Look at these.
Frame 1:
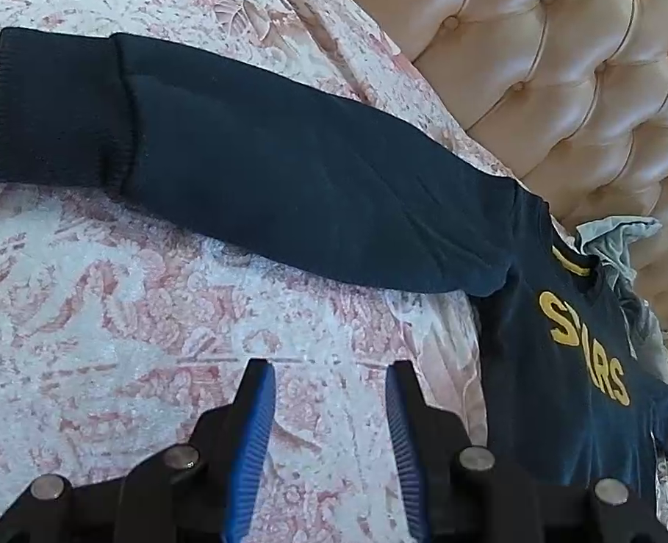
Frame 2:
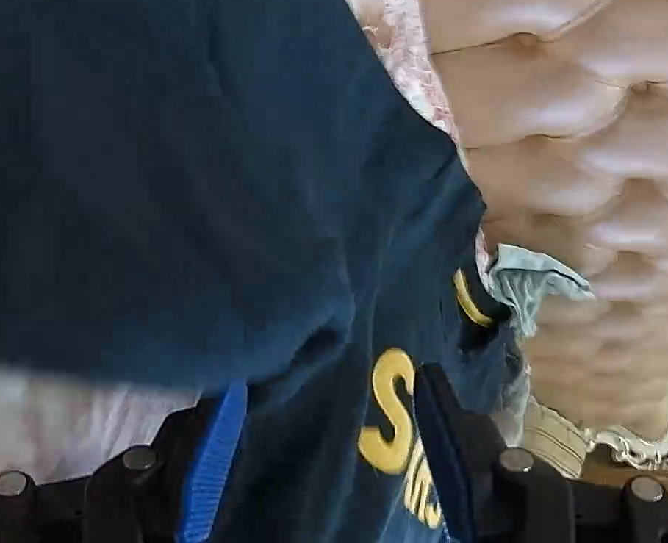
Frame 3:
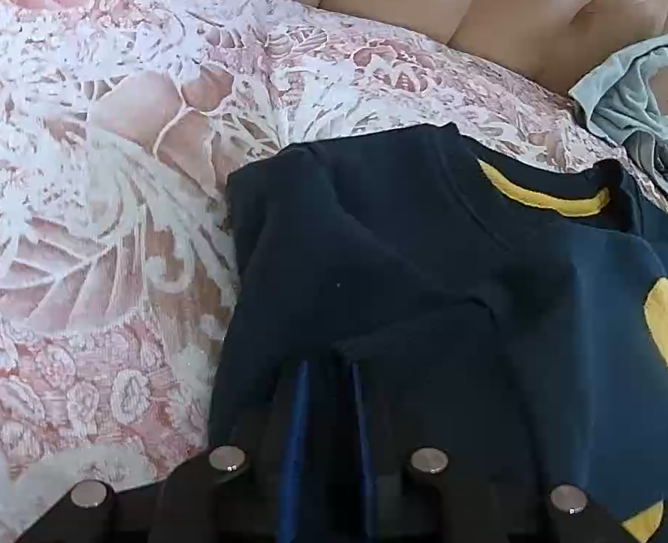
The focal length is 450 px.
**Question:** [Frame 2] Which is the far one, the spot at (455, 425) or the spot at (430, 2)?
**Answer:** the spot at (430, 2)

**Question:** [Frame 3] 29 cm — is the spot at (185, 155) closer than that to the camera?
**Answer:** yes

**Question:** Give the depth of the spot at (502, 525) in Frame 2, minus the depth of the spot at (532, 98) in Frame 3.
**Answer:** -31.4 cm

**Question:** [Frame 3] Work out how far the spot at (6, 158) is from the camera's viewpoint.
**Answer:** 11.4 cm

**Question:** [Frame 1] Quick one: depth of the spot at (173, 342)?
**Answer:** 16.7 cm

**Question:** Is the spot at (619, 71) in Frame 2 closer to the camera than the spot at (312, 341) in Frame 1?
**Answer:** no

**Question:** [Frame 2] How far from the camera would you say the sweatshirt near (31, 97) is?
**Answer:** 7.2 cm

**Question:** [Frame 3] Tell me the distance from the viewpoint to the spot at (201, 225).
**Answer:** 14.3 cm

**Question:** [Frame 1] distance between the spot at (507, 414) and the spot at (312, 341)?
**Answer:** 17.3 cm

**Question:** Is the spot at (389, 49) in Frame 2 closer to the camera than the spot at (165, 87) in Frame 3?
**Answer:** no

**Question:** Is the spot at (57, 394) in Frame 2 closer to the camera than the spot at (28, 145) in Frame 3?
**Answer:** yes

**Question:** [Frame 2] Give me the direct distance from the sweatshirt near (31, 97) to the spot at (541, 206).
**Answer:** 58.1 cm

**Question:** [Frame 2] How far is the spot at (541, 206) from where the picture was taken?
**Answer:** 54.6 cm

